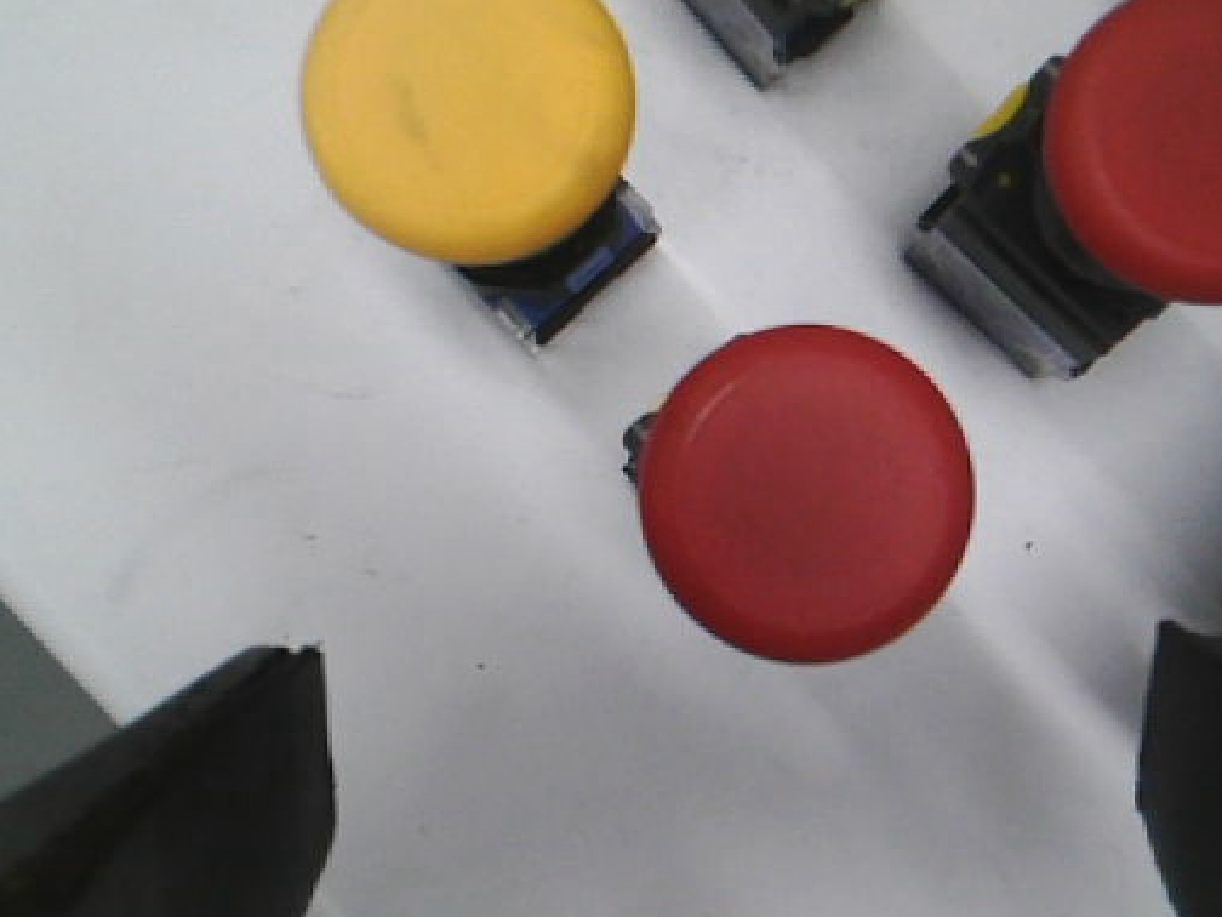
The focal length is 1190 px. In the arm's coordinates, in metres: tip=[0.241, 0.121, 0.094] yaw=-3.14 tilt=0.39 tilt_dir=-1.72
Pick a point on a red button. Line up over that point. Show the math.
Red button: at (801, 464)
Going straight down, the gripper lands at: (686, 656)
Offset right in the picture ≈ 0.008 m
Offset up in the picture ≈ 0.033 m
Picture right, in the arm's axes = (cos(yaw), sin(yaw)) = (cos(-3.14), sin(-3.14)) = (-1.000, -0.002)
Picture up, in the arm's axes = (-sin(yaw), cos(yaw)) = (0.002, -1.000)
Move = offset right × picture right + offset up × picture up = 0.008 × (-1.000, -0.002) + 0.033 × (0.002, -1.000) = (-0.008, -0.033) m
Target = tip + move = (0.241, 0.121) + (-0.008, -0.033) = (0.233, 0.088) m
Length of the move = √((-0.008)² + (-0.033)²) = 0.034 m
Already lined up (within 0.02 m)? 0.034 ≥ 0.02, so no
